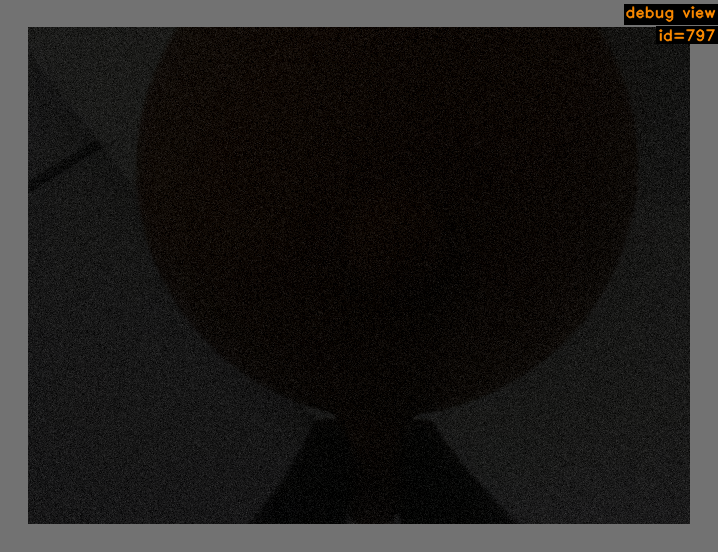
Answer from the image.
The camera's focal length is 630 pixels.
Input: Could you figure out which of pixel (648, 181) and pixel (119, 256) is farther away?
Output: Between pixel (119, 256) and pixel (648, 181), the one that lies farther from the camera is pixel (119, 256).
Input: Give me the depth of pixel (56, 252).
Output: Judging by eye, pixel (56, 252) is 12.6 in from the camera.
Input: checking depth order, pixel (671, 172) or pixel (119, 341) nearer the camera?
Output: Between pixel (119, 341) and pixel (671, 172), the nearer to the camera turns out to be pixel (671, 172).
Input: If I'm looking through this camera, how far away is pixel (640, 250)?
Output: Seen from the camera, pixel (640, 250) lies at a depth of 8.4 in.
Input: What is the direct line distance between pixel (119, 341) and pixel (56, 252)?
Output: The estimated distance from pixel (56, 252) to pixel (119, 341) is 2.2 in.
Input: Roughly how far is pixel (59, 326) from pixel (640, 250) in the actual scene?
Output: Between pixel (59, 326) and pixel (640, 250), the distance is 10.9 in.
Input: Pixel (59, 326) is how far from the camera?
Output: Pixel (59, 326) sits 12.9 in from the camera.
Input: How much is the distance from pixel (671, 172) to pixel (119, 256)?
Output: distance from pixel (671, 172) to pixel (119, 256) is roughly 10.3 in
